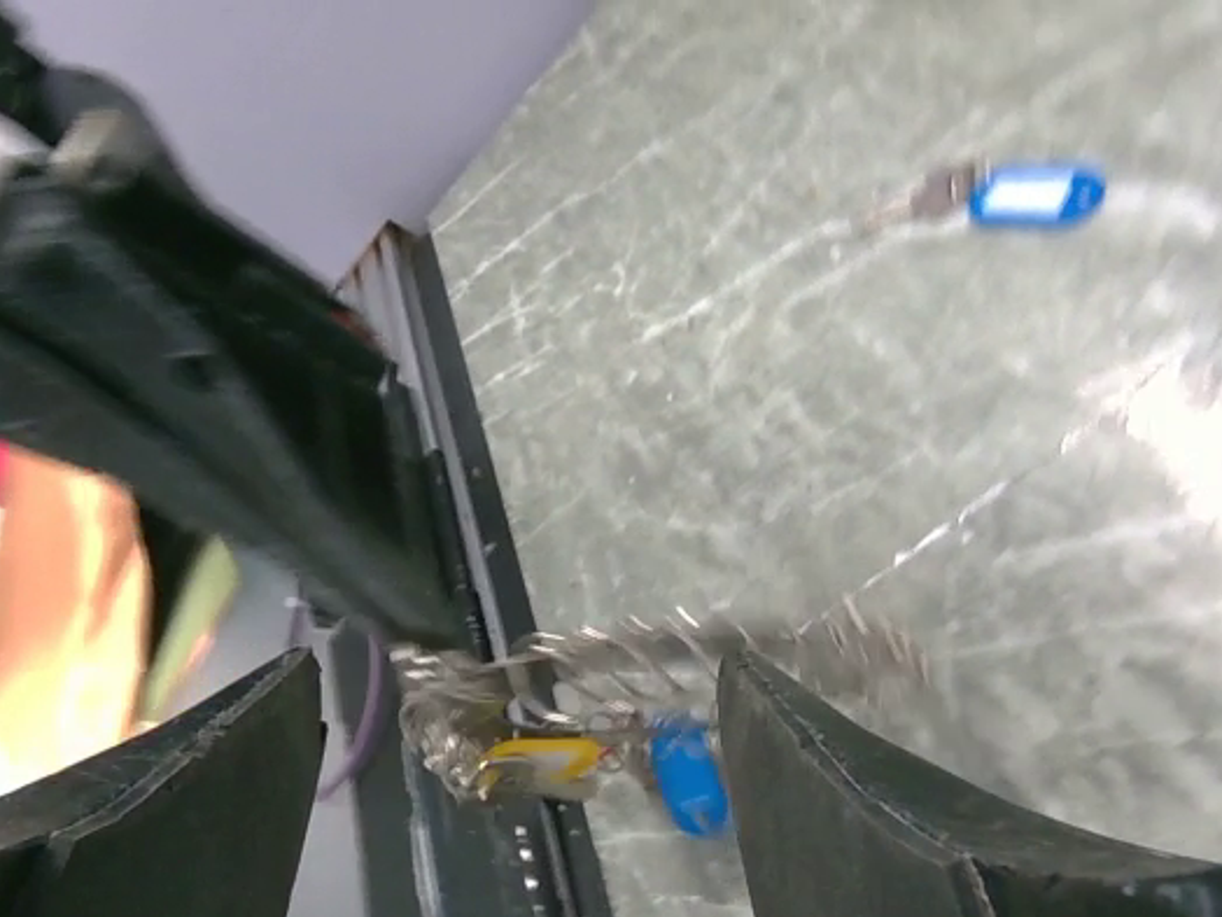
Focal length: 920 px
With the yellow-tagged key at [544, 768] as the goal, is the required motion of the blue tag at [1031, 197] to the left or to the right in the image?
left
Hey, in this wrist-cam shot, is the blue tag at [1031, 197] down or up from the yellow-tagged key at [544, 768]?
up
